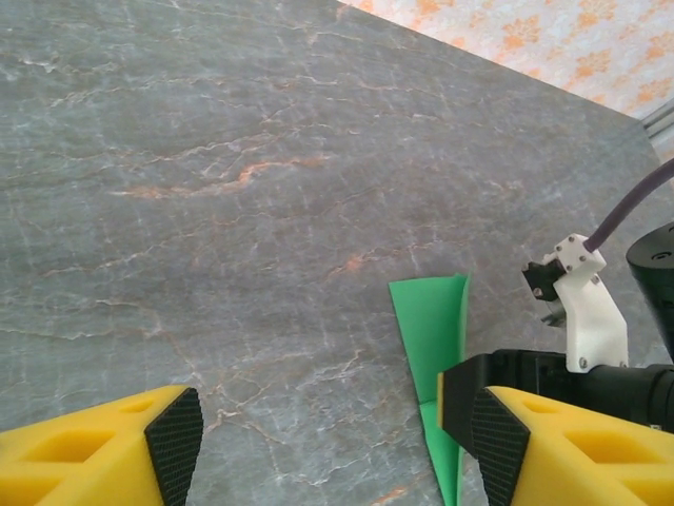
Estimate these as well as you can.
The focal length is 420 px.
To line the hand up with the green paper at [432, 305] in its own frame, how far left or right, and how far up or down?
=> 8.1 centimeters right, then 12.2 centimeters down.
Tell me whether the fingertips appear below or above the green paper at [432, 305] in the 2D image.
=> Below.
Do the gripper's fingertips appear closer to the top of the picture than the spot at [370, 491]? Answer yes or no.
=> Yes.
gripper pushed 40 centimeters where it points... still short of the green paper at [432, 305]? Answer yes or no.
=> No.
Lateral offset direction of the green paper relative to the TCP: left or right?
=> Right.
